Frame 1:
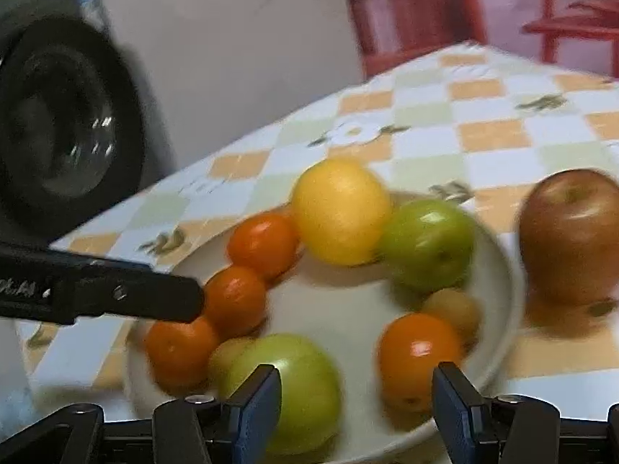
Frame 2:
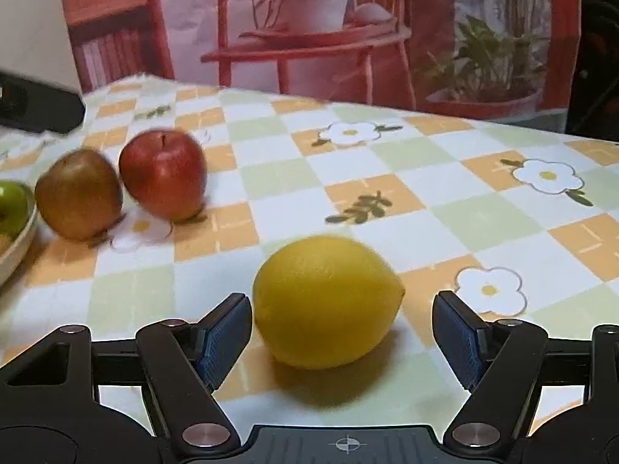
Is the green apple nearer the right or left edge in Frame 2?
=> left
